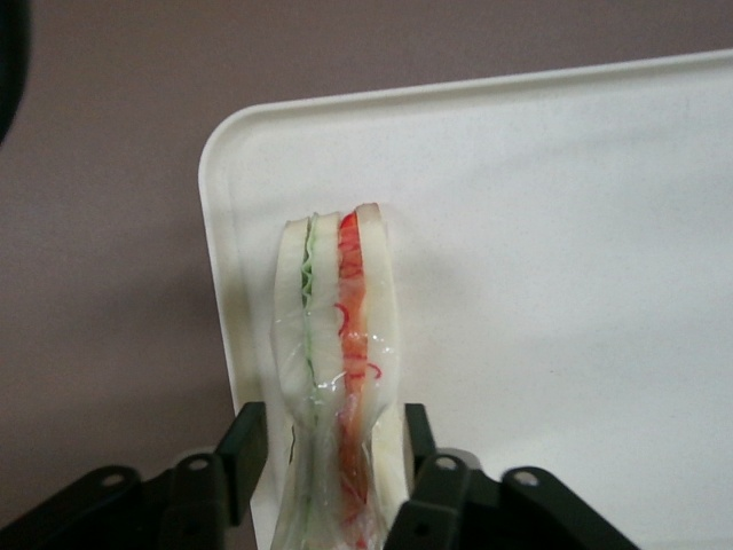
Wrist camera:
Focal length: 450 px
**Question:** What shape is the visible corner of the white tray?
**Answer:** The tray's visible corner is rounded.

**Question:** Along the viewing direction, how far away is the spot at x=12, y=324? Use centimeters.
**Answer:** 23.4

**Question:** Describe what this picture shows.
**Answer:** A black two-fingered gripper is positioned around a sandwich in clear plastic wrap, which lies on a white tray on a brownish-grey surface.

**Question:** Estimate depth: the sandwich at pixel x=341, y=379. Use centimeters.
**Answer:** 16.3

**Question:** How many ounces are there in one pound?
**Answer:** There are 16 ounces in one pound.

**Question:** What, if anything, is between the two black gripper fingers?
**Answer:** A wrapped sandwich is between the gripper fingers.

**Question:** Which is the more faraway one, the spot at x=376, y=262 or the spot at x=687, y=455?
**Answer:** spot at x=687, y=455

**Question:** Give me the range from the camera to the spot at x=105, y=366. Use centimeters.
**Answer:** 23.5

